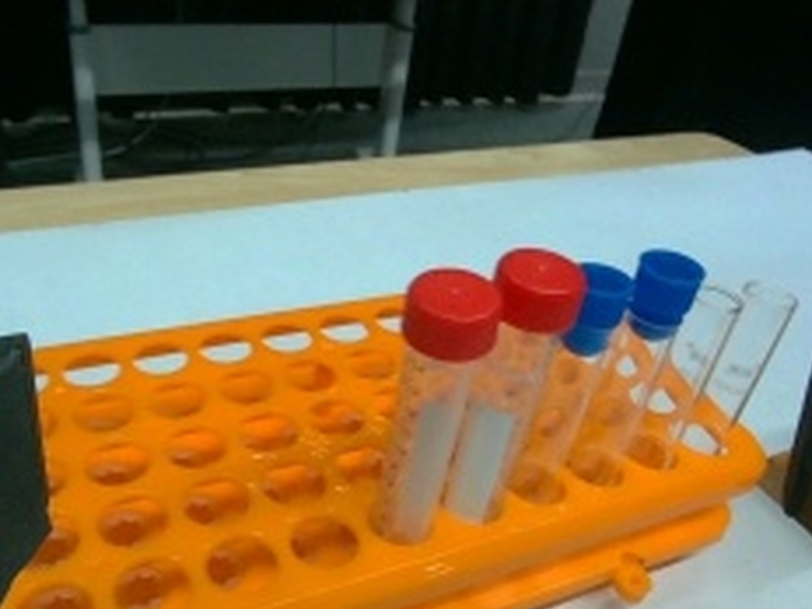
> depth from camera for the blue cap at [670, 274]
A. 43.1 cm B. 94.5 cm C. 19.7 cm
C. 19.7 cm
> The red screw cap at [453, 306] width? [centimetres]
1.9 cm
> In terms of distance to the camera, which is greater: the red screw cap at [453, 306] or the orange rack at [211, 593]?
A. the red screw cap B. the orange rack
B. the orange rack
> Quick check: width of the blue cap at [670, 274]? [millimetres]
14 mm
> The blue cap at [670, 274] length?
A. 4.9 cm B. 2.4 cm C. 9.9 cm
B. 2.4 cm
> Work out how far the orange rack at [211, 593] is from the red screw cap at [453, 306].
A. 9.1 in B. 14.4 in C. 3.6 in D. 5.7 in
C. 3.6 in
